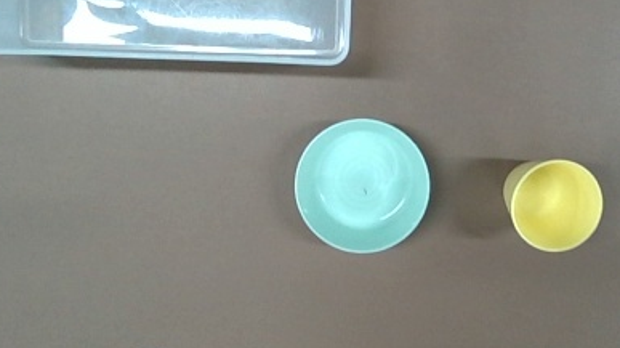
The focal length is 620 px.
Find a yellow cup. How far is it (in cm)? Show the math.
Pixel: (551, 196)
Edges: (552, 161), (552, 250)
Size in the image = 250 − 161 = 89 px
True size ≈ 8.1 cm
Depth = focal length × true size ÷ size in the image = 620 × 8.1 ÷ 89 = 56.4 cm
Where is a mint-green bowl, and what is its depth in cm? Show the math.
Pixel: (362, 174)
Edges: (295, 186), (430, 186)
Size in the image = 430 − 295 = 135 px
True size ≈ 12.4 cm
Depth = focal length × true size ÷ size in the image = 620 × 12.4 ÷ 135 = 56.9 cm
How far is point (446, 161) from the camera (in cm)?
58.9
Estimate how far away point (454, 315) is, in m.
0.602
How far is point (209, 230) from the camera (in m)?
0.588
